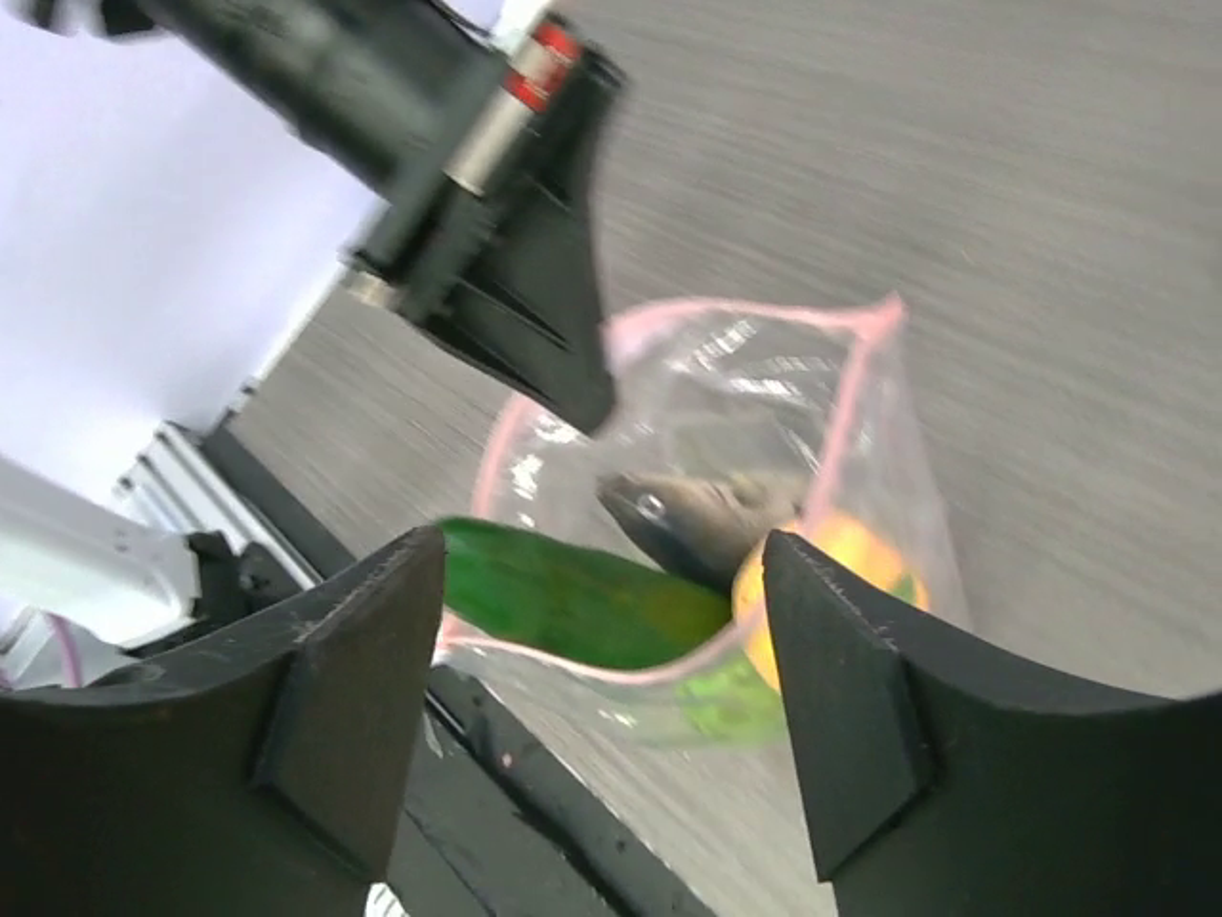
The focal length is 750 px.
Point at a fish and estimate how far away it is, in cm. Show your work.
Location: (697, 526)
Endpoints: (702, 480), (702, 585)
Size in the image = 585 - 480 = 105 px
Physical size ~ 4.9 cm
Distance = focal length * physical size / size in the image = 750 * 4.9 / 105 = 35.0 cm
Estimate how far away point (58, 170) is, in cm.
59.4
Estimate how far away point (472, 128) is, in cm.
20.2
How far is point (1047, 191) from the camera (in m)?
0.50
